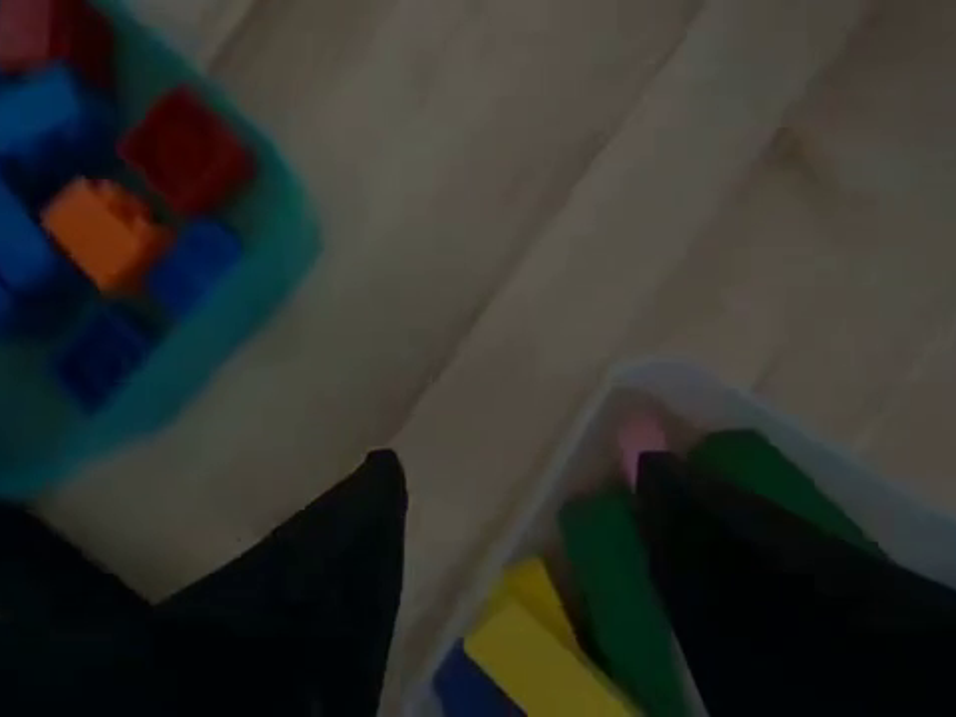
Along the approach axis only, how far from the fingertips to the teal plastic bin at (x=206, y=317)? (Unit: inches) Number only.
4.3
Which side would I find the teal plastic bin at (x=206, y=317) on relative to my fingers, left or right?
left
